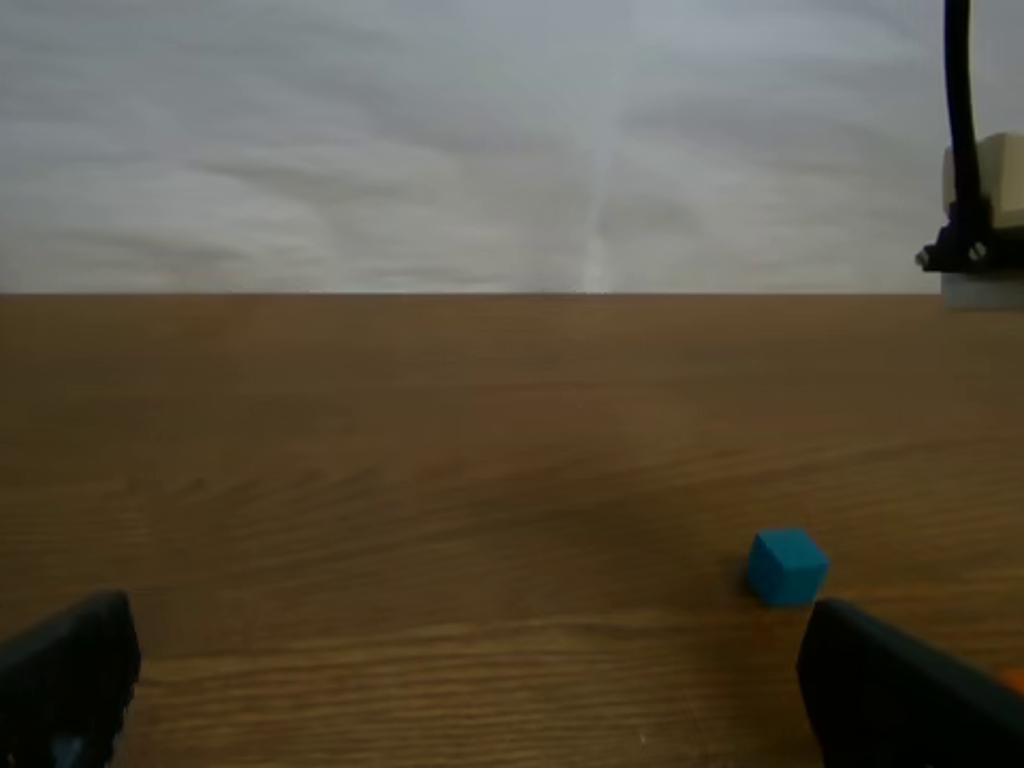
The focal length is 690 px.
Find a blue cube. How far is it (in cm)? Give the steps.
Position in the image: (786, 572)
Edges: (789, 530), (789, 606)
Size in pixels = 606 - 530 = 76 px
True size ≈ 3.8 cm
Distance = focal length × true size / size in pixels = 690 × 3.8 / 76 = 34.5 cm
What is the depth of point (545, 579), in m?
0.350
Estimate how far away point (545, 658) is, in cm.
31.0
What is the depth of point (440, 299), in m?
0.648
